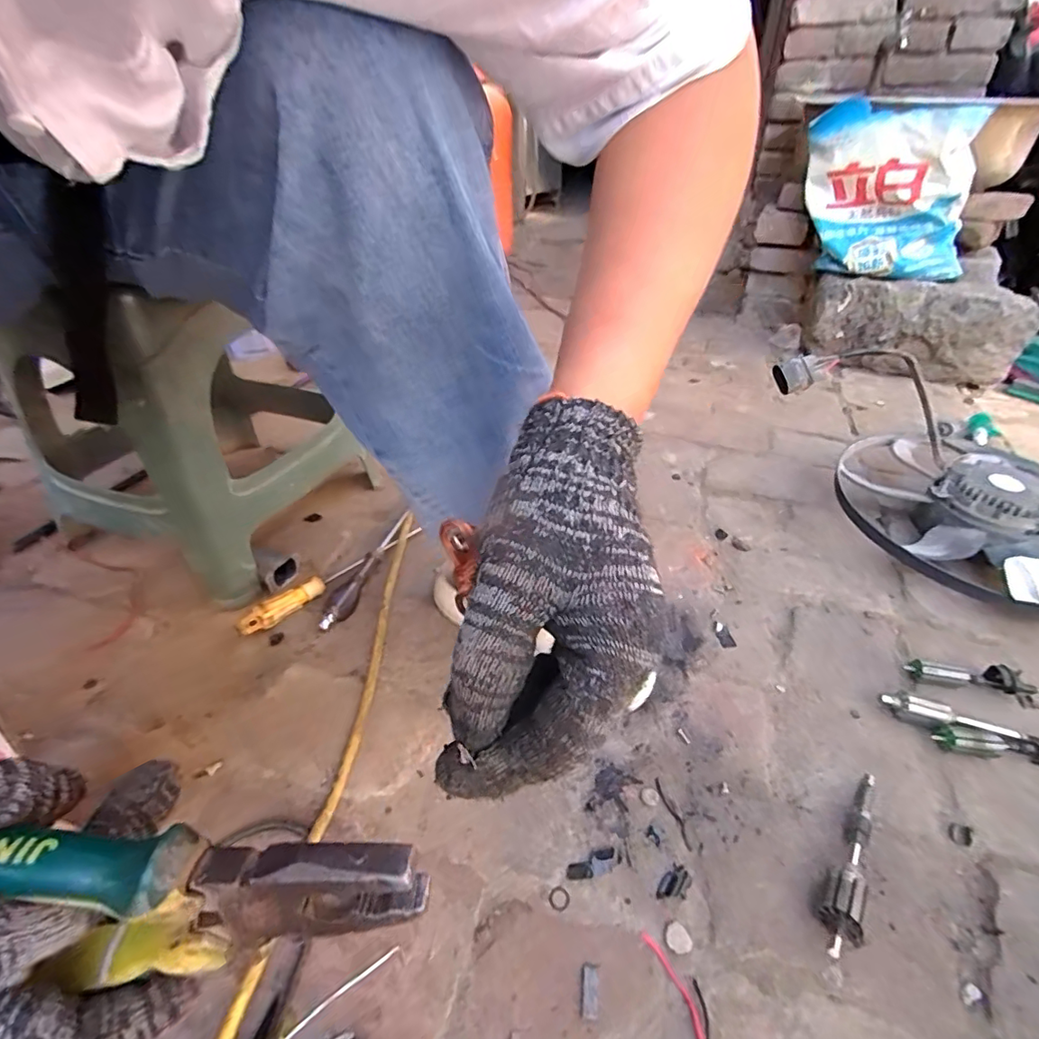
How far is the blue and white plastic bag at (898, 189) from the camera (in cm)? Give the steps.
Endpoints: (803, 186), (971, 186)
Real size ≈ 35.9 cm
Apparent size = 971 − 803 = 168 px
Focal length ≈ 530 px
Distance = focal length × real size ÷ apparent size = 530 × 35.9 ÷ 168 = 113.3 cm
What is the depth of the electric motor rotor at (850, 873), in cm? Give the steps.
Endpoints: (866, 773), (853, 947)
Real size ≈ 12.8 cm
Apparent size = √((866 − 853)² + (947 − 773)²) = 174 px
Distance = focal length × real size ÷ apparent size = 530 × 12.8 ÷ 174 = 39.0 cm
